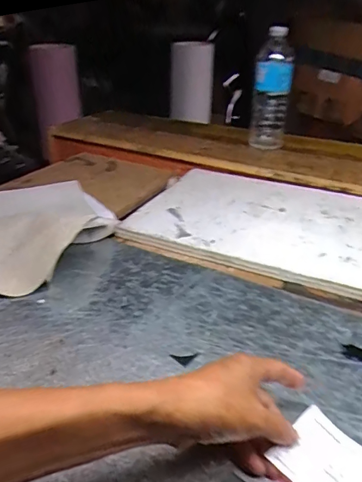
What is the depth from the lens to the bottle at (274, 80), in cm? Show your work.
Edge pixels: (278, 25), (267, 149)
True size across the view ≈ 27.8 cm
Size in pixels = √((278 − 267)² + (149 − 25)²) = 124 px
Focal length ≈ 430 px
Depth = focal length × true size ÷ size in pixels = 430 × 27.8 ÷ 124 = 96.4 cm
